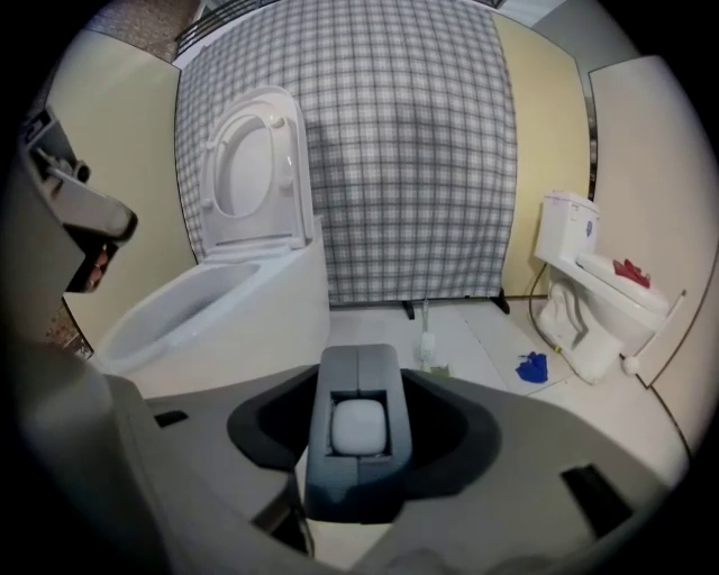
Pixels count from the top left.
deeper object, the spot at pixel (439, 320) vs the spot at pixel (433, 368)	the spot at pixel (439, 320)
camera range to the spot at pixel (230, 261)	411mm
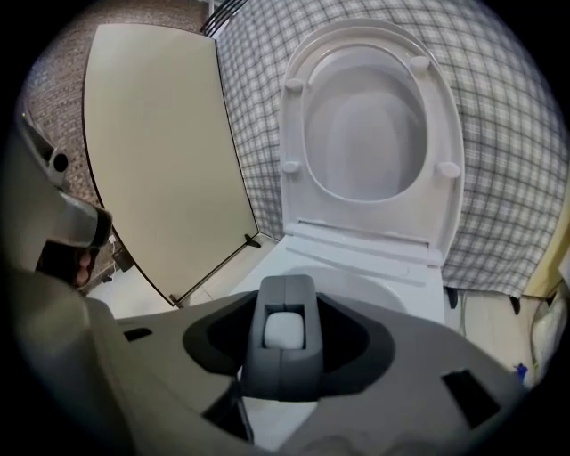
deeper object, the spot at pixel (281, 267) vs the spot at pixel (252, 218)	the spot at pixel (252, 218)
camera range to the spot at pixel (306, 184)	290mm
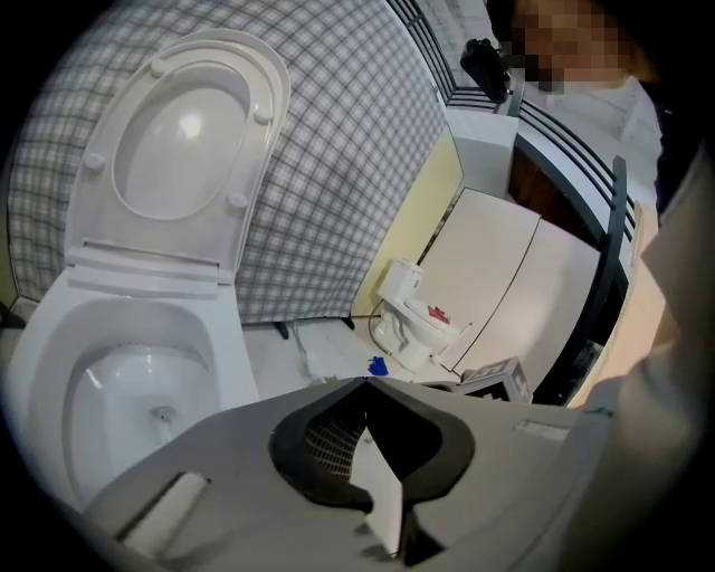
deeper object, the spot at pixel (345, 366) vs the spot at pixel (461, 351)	the spot at pixel (461, 351)
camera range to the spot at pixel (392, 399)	76mm
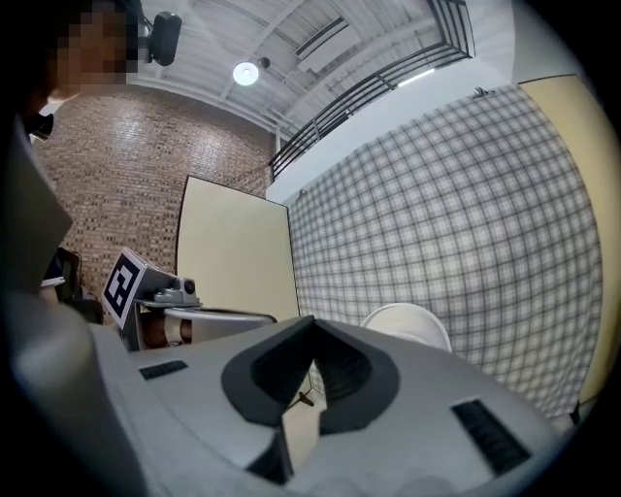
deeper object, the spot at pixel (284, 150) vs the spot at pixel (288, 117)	the spot at pixel (288, 117)
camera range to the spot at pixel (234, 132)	2472mm
